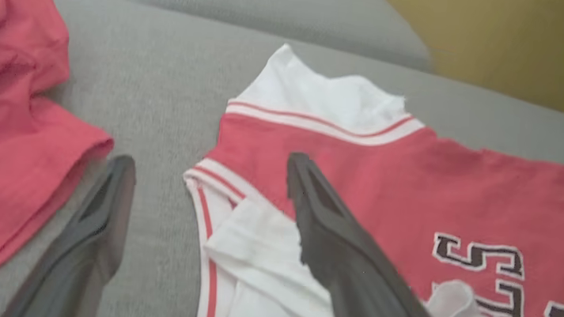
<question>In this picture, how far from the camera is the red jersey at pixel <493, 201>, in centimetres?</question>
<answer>32.8 centimetres</answer>
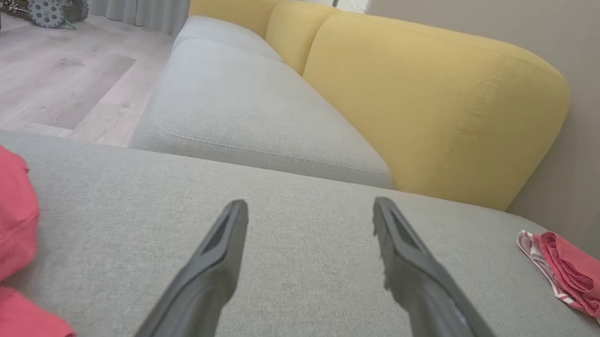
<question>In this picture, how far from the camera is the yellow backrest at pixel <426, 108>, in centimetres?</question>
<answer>76.6 centimetres</answer>
